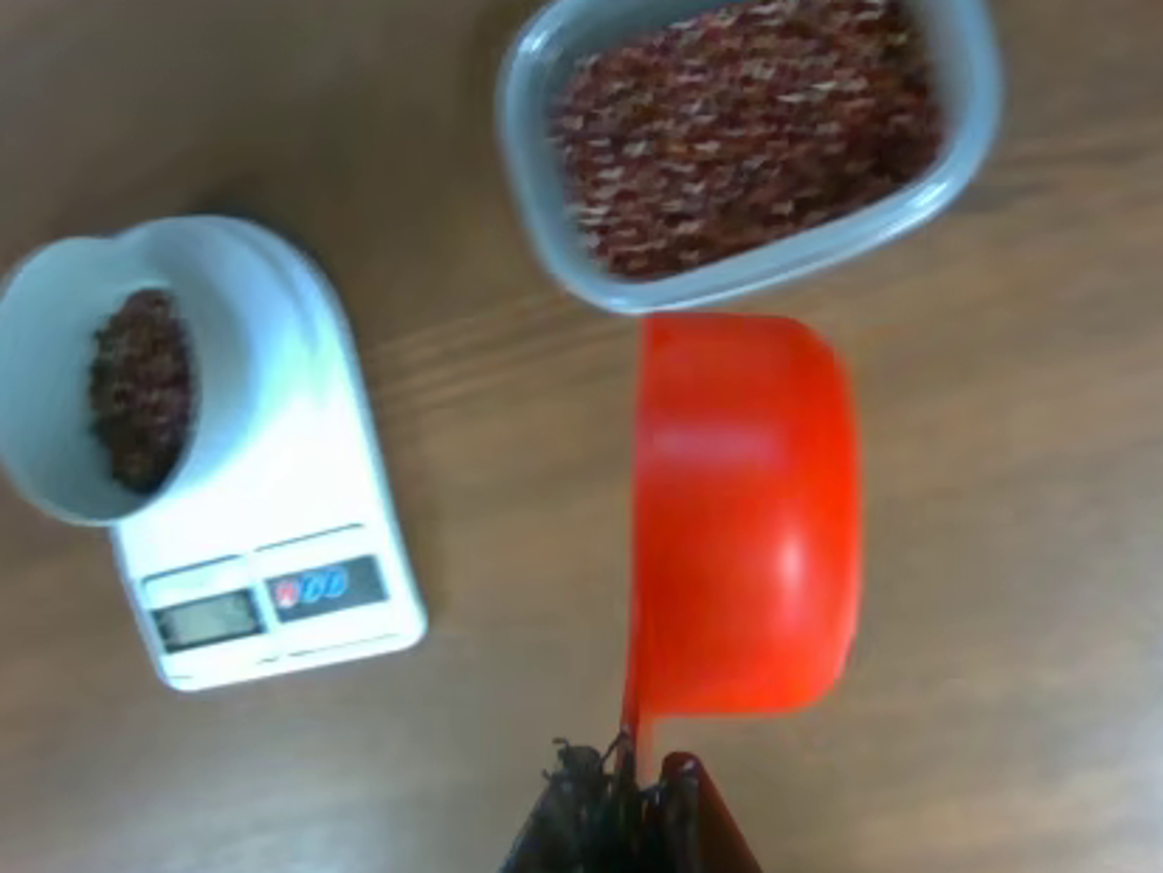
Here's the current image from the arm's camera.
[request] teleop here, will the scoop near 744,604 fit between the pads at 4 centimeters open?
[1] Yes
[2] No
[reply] 1
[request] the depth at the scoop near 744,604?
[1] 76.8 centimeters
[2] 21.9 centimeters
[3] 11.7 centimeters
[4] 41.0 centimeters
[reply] 3
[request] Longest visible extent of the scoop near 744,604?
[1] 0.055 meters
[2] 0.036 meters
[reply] 1
